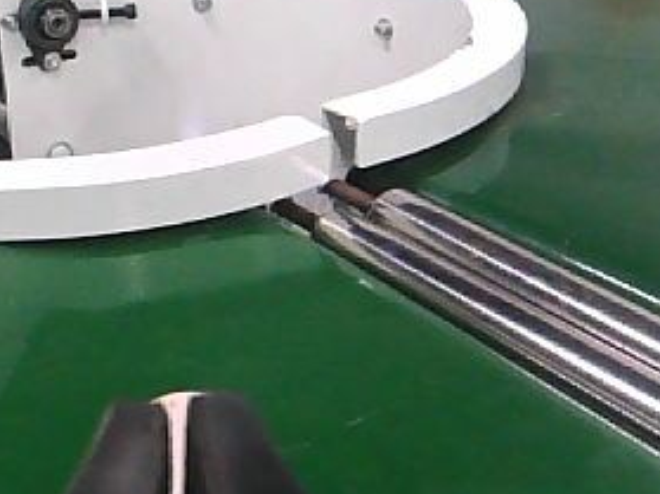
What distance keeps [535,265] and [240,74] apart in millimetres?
570

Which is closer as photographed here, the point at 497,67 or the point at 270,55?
the point at 497,67

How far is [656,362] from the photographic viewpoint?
553mm

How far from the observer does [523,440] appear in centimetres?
49.7

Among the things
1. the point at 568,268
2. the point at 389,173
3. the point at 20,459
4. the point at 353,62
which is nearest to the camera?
the point at 20,459

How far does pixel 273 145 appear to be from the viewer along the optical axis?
668 mm

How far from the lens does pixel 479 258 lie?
0.64m

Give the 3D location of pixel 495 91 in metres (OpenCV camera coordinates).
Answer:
(0.109, -0.104, 0.799)

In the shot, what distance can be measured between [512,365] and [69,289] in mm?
220

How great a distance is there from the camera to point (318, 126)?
0.69 m

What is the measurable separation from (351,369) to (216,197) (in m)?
0.16

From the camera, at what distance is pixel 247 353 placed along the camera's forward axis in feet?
1.79

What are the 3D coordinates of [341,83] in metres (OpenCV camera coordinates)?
(0.012, -0.151, 1.089)

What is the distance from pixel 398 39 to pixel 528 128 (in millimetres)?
261

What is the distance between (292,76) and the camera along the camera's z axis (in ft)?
3.67

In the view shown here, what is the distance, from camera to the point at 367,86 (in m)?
1.07

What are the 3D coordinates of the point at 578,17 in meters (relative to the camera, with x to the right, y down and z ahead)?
(0.212, -0.199, 1.044)

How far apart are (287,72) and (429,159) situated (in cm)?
38.8

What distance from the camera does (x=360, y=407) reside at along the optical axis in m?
0.51

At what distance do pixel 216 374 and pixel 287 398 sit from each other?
36 mm

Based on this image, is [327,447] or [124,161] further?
[124,161]

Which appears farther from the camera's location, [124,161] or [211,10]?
[211,10]

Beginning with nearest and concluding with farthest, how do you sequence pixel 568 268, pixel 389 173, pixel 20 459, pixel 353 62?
pixel 20 459 → pixel 568 268 → pixel 389 173 → pixel 353 62
